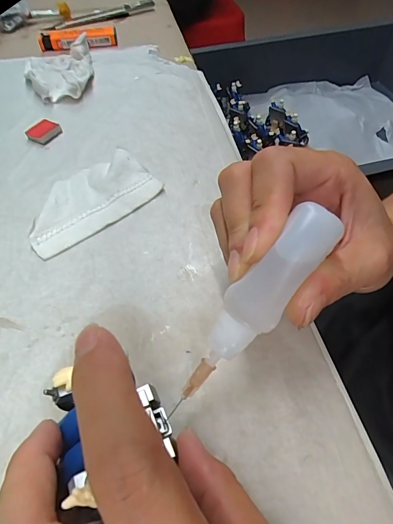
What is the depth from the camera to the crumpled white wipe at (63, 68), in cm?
32.4
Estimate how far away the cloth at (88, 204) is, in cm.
22.7
